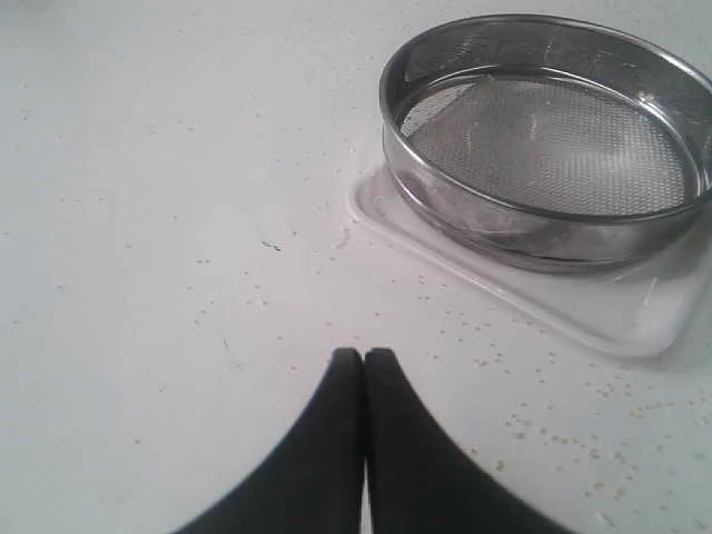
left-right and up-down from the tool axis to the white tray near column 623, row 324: Right by 0.133 metres; down by 0.063 metres.
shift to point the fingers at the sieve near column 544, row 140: Right by 0.127 metres; up by 0.006 metres.
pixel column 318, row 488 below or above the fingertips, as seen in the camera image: Below.
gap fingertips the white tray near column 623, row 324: 0.205 metres.
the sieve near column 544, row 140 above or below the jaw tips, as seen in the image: Above.
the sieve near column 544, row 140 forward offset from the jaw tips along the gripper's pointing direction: 0.272 metres.
